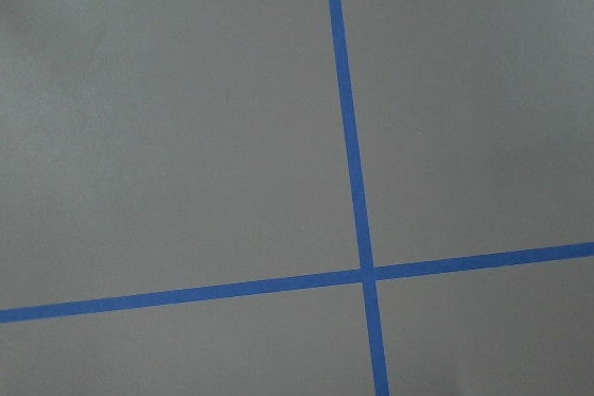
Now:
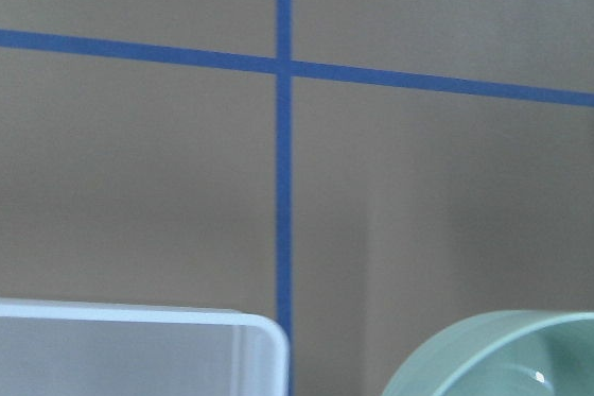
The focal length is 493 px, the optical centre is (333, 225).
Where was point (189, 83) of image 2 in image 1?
[292, 304]
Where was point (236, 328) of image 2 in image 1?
out of view
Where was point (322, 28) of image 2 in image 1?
[396, 232]
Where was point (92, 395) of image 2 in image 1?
out of view
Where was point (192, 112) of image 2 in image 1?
[298, 328]
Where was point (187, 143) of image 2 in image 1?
[298, 356]
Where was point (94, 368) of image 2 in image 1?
out of view
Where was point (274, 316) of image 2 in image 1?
out of view
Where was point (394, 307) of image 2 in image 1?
out of view
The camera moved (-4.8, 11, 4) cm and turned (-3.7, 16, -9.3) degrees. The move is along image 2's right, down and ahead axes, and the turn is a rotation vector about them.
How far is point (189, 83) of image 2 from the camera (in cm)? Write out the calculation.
Same point in image 1: (292, 304)
Lens distortion: small
With the camera's turn undone = (292, 304) rotated by (3.7, -16, 9.3) degrees = (137, 256)
Disparity in y = 256 - 83 = 173 px
Pixels from centre = 256 - 225 = 31 px
Depth = (focal length * move down - pixels from centre * move ahead) / disparity = (493 * 11 - 31 * 4) / 173 = (5423 - 124) / 173 = 5299 / 173 = 30.6 cm
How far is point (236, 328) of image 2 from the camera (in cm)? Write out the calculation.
Same point in image 1: out of view, so can't triangulate
Depth by eye ≈ 30.4 cm
